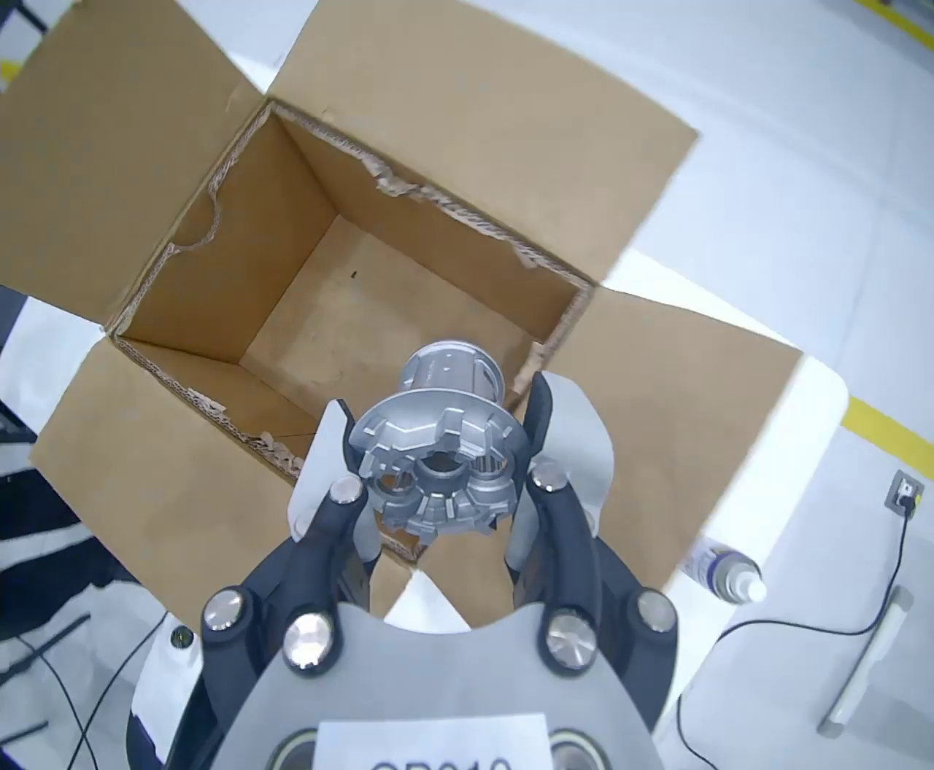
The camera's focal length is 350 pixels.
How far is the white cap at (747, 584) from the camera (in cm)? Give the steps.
Real size ≈ 3.1 cm
Endpoints: (733, 571), (762, 599)
Size in the image = √((762 − 733)² + (599 − 571)²) = 40 px
Depth = focal length × real size / size in the image = 350 × 3.1 / 40 = 27.1 cm
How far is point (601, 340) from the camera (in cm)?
21.9
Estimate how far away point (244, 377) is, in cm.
38.5
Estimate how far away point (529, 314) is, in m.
0.342
